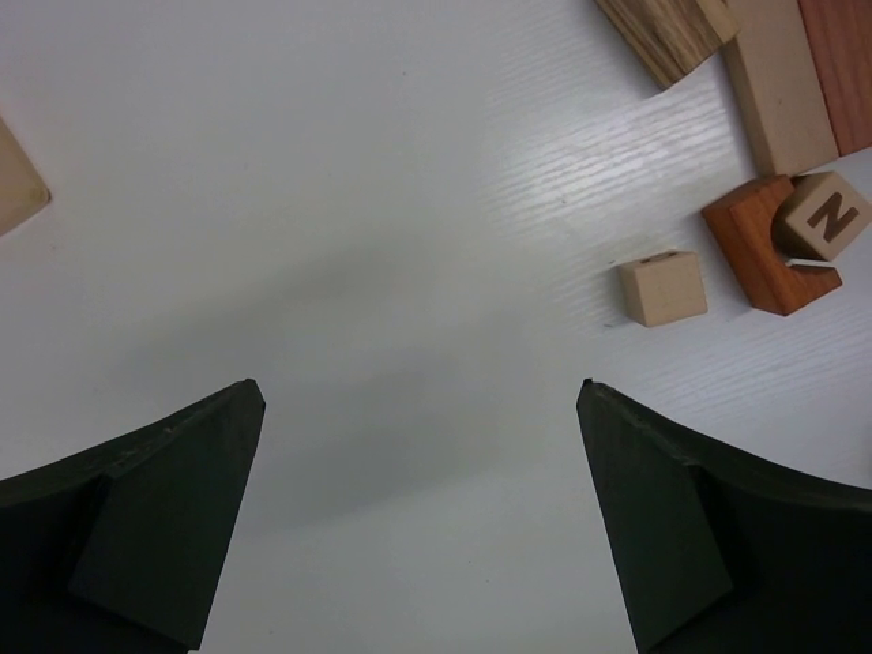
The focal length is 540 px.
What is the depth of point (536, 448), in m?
0.295
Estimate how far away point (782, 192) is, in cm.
23.8
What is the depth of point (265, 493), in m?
0.308
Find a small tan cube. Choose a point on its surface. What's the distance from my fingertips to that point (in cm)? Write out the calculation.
Where the fingertips would meet: pixel (416, 394), depth ≈ 14.9 cm
Small tan cube: pixel (664, 292), depth ≈ 24.9 cm
Forward = object depth - fingertip depth = 24.9 - 14.9 = 10.0 cm
Right of the fingertips ≈ 11.1 cm
Down from the fingertips ≈ -3.5 cm
Distance = sqrt(forward^2 + right^2 + down^2) = sqrt(10.0^2 + 11.1^2 + (-3.5)^2) = 15.3 cm
